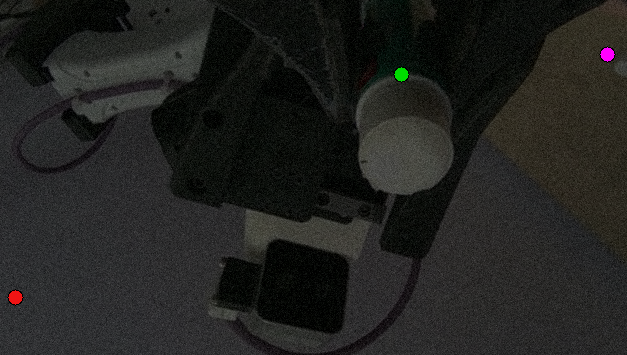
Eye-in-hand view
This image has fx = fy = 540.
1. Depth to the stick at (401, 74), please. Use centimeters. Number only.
10.8
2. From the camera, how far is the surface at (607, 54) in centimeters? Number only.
58.3
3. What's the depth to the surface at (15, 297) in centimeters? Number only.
70.4
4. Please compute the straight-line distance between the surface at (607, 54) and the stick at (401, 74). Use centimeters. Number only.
57.9
